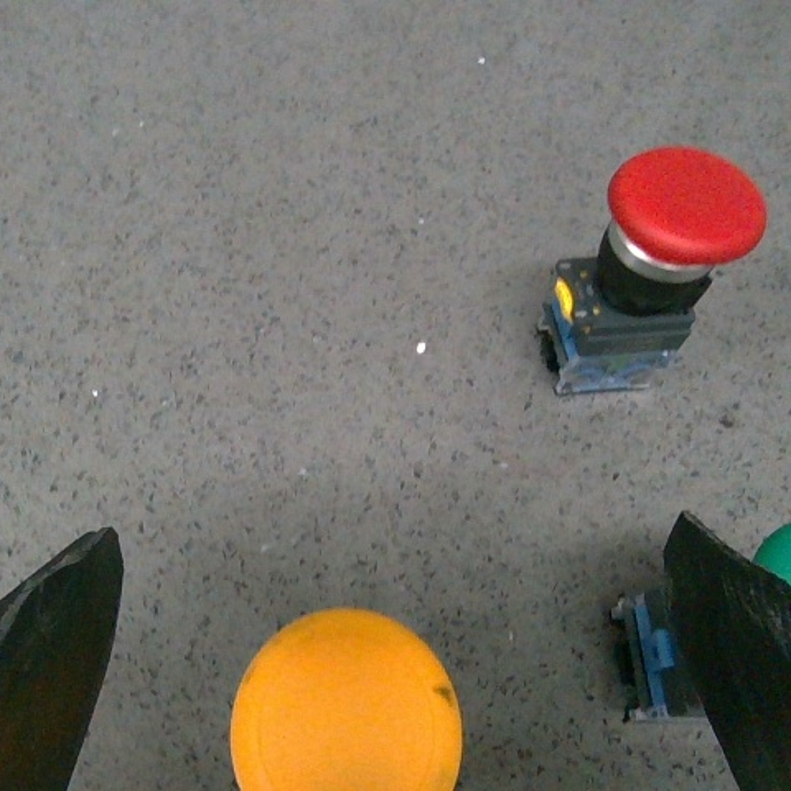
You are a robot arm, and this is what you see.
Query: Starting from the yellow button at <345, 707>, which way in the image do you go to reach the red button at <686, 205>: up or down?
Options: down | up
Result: up
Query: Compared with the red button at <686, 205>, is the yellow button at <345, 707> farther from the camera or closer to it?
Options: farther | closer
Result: closer
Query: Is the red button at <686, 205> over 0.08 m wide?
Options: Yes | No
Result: No
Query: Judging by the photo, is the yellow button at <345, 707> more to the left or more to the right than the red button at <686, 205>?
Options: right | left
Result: left
